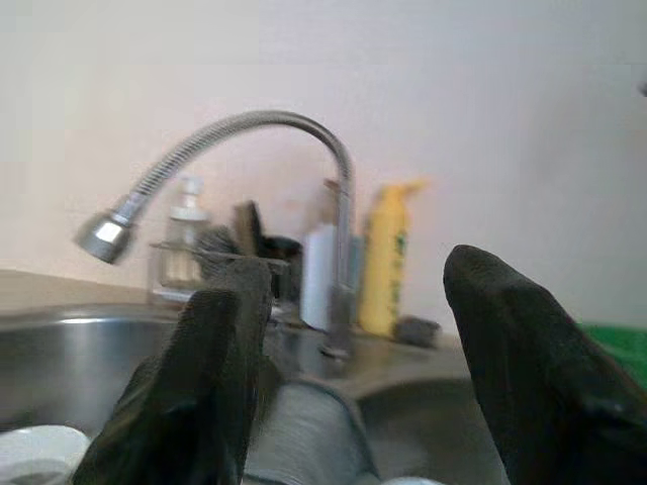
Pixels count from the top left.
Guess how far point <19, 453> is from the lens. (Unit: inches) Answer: 17.6in
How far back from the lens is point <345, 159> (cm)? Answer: 44.0cm
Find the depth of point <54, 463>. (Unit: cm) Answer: 44.1cm
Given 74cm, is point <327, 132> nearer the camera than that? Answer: yes
